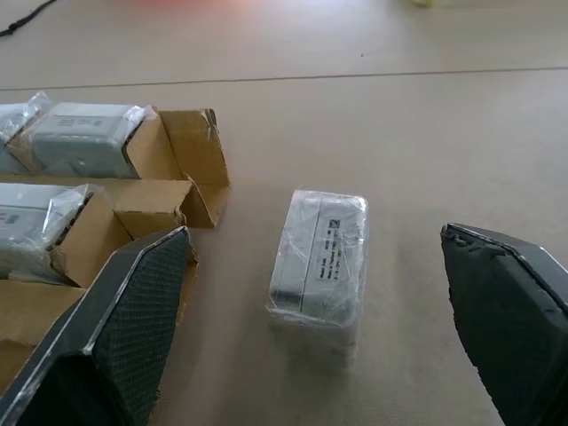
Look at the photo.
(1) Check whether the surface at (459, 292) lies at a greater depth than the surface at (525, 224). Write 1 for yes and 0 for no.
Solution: 0
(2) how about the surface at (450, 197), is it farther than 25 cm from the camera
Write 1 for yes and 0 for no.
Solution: 0
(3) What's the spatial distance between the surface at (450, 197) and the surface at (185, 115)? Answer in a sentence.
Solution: A straight line from the surface at (450, 197) to the surface at (185, 115) would be 11 cm long.
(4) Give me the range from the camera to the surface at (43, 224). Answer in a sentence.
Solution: The surface at (43, 224) appears at a camera distance of 10 cm.
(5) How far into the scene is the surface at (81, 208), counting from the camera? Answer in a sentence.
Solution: The distance from the camera to the surface at (81, 208) is 11 cm.
